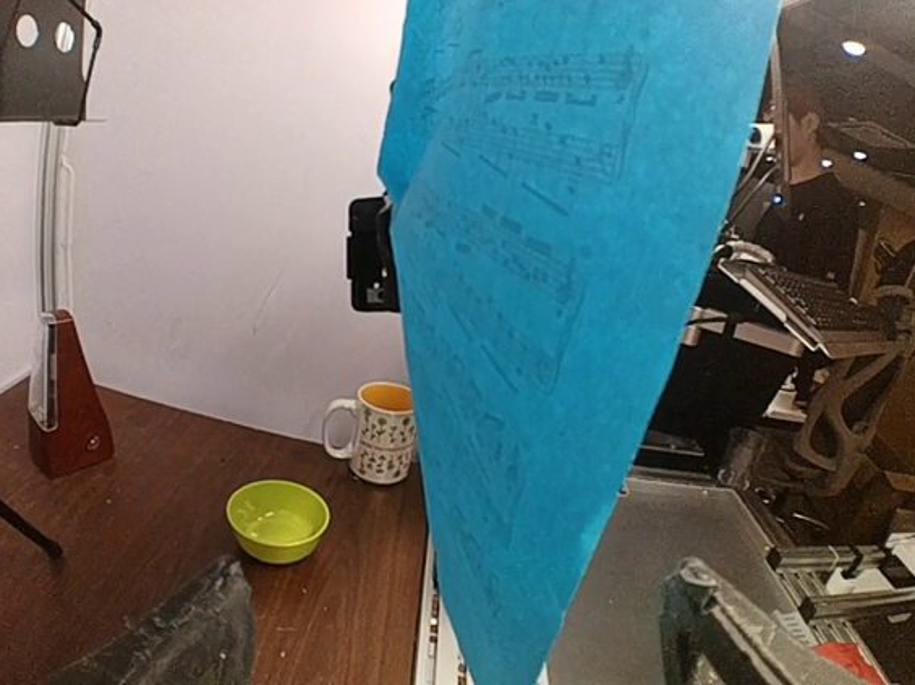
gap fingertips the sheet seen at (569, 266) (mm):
64
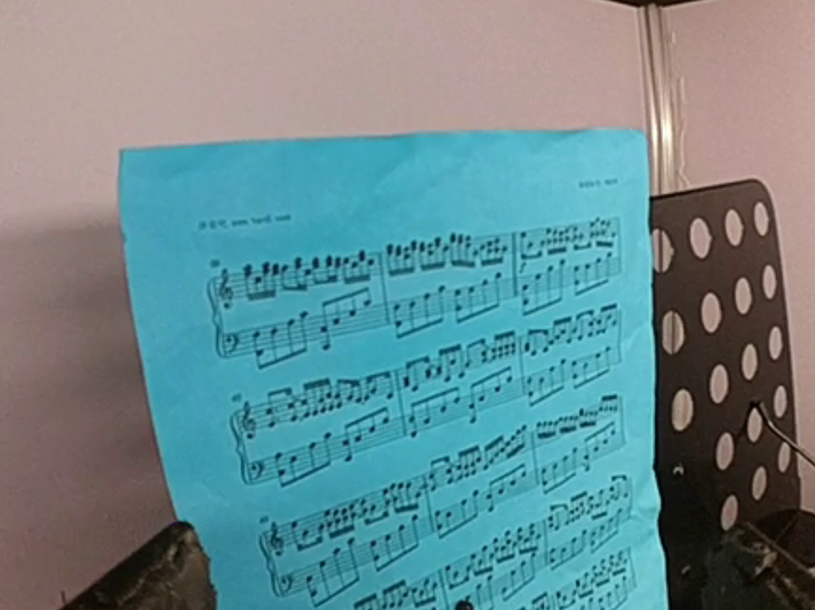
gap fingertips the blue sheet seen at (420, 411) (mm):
121
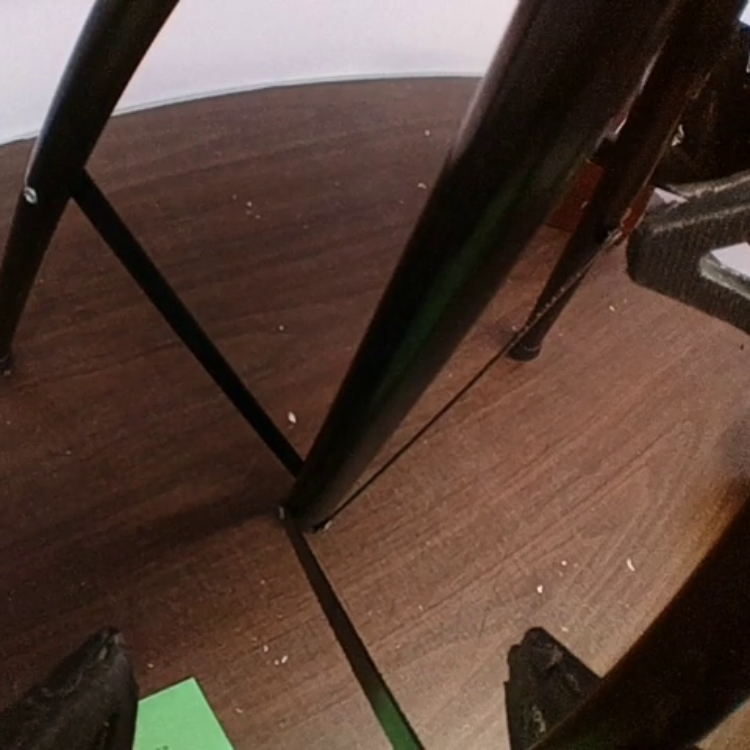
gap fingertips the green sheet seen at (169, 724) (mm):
128
